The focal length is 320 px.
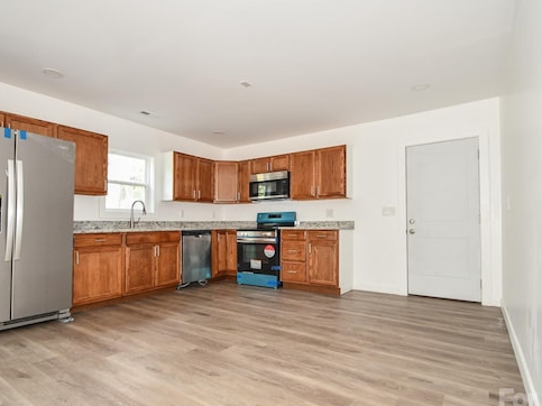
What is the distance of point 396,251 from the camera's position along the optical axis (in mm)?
4612

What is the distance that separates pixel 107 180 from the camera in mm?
4143

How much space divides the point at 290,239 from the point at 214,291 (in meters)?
1.38

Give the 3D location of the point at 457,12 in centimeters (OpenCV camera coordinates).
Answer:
(136, -139, 248)

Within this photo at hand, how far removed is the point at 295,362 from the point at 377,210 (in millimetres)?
3091

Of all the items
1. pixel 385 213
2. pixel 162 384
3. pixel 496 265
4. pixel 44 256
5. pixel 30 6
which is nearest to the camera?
pixel 162 384

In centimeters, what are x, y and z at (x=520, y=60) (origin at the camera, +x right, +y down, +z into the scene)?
(167, -96, 228)

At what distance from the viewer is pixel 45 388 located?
72.6 inches

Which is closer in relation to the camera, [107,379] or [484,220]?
[107,379]

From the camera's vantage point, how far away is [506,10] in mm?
2473

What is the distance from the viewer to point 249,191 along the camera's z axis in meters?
5.75

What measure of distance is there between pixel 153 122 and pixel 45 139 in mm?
1974

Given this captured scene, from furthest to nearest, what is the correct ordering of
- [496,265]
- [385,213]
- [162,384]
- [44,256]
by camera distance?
1. [385,213]
2. [496,265]
3. [44,256]
4. [162,384]

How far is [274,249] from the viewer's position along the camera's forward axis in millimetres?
5022

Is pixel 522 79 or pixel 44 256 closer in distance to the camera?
pixel 522 79

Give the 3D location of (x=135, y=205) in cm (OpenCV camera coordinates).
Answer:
(-208, 5, 478)

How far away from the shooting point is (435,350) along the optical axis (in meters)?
2.53

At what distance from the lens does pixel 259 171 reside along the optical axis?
5706 mm

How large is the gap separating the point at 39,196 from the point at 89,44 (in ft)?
4.88

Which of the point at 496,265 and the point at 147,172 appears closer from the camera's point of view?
the point at 496,265

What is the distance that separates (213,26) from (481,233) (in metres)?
3.85

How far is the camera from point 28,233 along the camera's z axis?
9.48ft

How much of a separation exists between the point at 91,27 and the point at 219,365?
2799 millimetres
